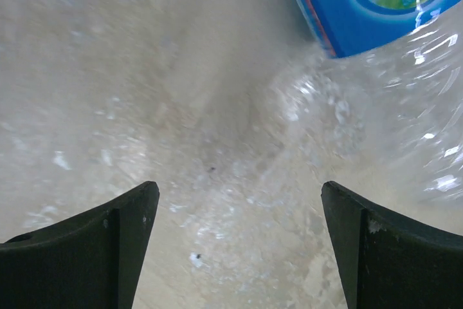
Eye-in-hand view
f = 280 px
the bottle at pixel (408, 45) along-axis offset from the jaw tips = 0.074 metres.
TCP lateral offset to the bottle at pixel (408, 45) = 0.101 metres to the right.
